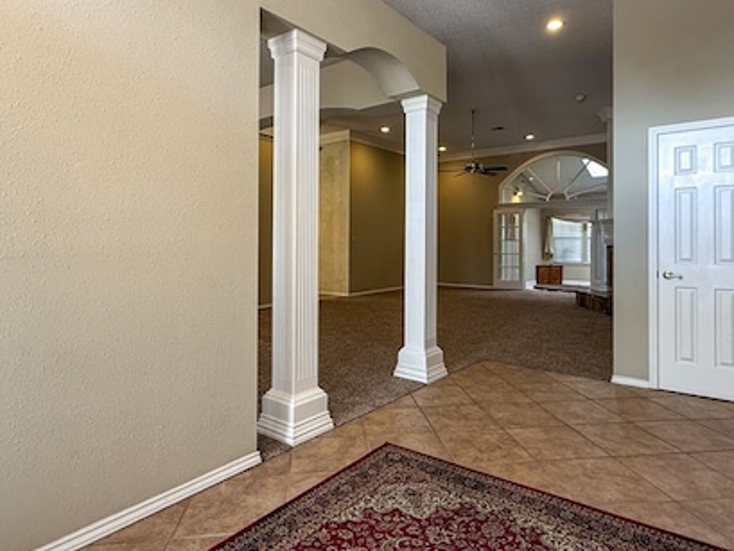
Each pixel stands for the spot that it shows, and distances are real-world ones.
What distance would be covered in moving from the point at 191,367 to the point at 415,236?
220 cm

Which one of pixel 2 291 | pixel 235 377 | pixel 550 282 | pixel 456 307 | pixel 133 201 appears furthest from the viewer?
pixel 550 282

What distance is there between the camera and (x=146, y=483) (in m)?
1.94

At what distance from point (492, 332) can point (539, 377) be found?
196 centimetres

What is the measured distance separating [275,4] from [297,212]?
3.63 feet

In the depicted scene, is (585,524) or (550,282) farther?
(550,282)

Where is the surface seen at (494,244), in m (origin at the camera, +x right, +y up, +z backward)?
(3.06, 0.79, -11.01)

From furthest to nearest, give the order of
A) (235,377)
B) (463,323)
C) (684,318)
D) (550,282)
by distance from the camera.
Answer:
1. (550,282)
2. (463,323)
3. (684,318)
4. (235,377)

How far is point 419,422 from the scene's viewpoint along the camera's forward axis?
2.93 metres

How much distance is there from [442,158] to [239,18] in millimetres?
9718

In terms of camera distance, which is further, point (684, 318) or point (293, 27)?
point (684, 318)

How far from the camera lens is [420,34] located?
360 cm

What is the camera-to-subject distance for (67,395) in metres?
1.68

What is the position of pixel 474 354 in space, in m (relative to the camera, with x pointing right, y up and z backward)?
(1.08, -0.76, -4.70)

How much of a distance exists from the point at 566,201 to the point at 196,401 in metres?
10.3

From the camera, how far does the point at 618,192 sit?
3558 millimetres

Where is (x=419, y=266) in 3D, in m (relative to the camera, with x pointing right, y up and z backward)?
(0.43, 0.10, -3.78)

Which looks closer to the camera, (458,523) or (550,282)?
(458,523)

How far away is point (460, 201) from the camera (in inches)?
453

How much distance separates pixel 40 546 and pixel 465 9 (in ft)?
14.9

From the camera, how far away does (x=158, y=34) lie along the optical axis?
1829 mm

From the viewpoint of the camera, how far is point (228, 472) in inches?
88.0

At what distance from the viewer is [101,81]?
1670 mm
